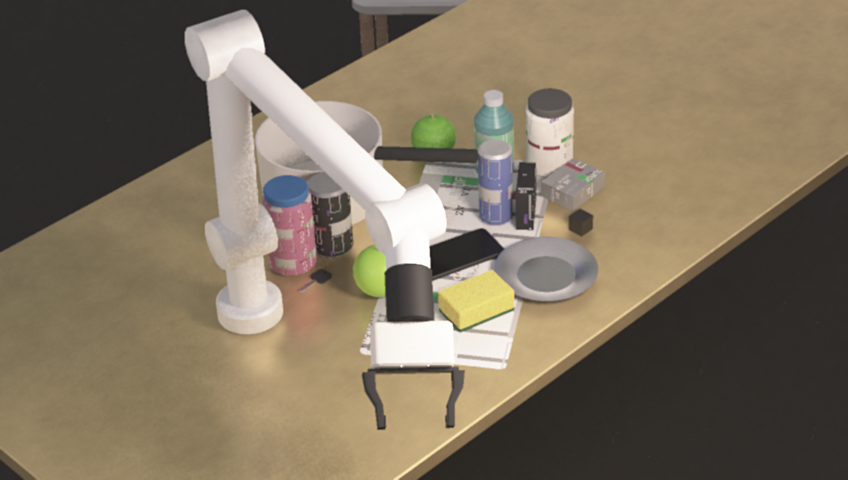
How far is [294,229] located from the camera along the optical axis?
271.1 centimetres

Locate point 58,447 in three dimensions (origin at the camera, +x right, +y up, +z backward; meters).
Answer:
(-0.501, -0.284, -2.486)

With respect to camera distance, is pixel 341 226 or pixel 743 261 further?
pixel 743 261

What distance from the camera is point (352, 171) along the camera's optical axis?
2354 millimetres

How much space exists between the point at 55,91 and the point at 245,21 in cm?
221.3

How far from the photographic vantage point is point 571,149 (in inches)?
115.61

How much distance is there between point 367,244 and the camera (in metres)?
2.826

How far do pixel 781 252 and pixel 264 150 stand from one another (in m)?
1.406

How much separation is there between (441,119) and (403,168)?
0.102 metres

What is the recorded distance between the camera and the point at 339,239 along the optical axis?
2.780m

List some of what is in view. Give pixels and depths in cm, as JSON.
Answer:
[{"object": "box", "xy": [572, 184], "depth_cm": 288.3}]

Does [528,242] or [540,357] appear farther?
[528,242]

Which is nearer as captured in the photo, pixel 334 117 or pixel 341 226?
pixel 341 226

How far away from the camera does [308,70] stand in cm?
451.9

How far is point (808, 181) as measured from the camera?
2921mm

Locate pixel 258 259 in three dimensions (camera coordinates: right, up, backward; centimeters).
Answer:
(-23.8, -2.8, -261.5)

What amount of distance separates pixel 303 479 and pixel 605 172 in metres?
0.825

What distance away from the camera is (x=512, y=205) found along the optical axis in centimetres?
285.0
